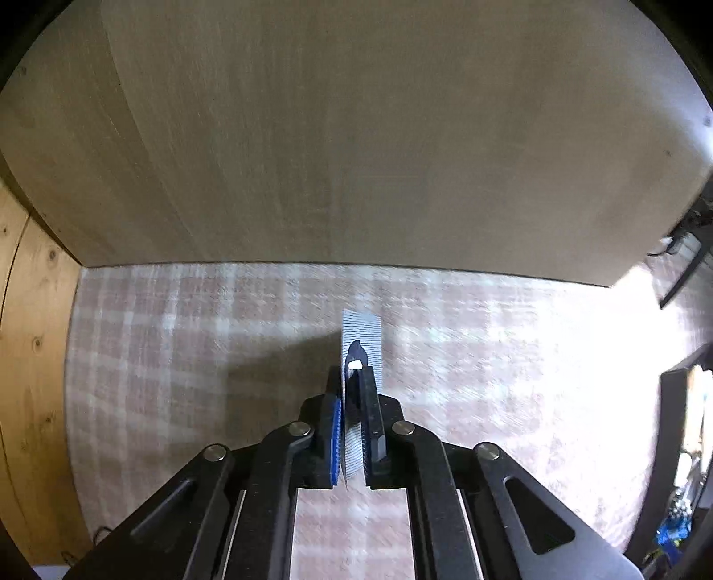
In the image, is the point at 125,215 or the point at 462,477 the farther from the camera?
the point at 125,215

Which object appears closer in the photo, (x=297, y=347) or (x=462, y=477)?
(x=462, y=477)

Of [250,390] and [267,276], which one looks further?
[267,276]

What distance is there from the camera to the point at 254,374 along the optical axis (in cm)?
16.2

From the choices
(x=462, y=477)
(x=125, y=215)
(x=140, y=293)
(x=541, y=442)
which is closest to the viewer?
(x=462, y=477)

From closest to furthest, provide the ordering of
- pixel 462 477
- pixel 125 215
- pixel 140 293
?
pixel 462 477, pixel 125 215, pixel 140 293

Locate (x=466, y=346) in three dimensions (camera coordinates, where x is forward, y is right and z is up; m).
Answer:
(0.170, 0.076, -0.029)

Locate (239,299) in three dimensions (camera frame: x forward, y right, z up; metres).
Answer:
(0.175, -0.076, 0.002)

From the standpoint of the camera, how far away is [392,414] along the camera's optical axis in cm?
8.8

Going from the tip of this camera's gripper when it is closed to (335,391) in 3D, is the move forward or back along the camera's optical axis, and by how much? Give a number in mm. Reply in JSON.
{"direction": "back", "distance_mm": 31}

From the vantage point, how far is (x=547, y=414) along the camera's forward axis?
15.6cm

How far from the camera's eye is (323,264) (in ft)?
0.601

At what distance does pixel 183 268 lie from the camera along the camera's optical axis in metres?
0.181

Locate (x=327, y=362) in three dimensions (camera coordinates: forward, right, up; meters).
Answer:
(0.165, -0.015, -0.037)

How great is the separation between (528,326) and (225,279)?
0.224 metres

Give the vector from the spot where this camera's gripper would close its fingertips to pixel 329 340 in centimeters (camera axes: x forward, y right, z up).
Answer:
(3.9, -1.4, 1.1)

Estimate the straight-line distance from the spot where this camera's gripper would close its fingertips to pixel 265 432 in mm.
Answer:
74

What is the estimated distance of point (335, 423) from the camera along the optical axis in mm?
81

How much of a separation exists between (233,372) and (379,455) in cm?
12.5

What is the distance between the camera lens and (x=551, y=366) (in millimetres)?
166

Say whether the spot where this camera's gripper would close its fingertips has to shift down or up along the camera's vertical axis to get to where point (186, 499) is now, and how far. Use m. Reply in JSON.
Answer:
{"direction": "down", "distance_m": 0.017}

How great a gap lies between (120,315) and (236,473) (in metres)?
0.196

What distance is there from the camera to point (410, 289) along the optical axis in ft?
0.592

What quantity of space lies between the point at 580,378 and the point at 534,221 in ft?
0.484

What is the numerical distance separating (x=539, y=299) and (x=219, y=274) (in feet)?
0.803

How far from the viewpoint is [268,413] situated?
6.10 inches

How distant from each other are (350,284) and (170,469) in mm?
189
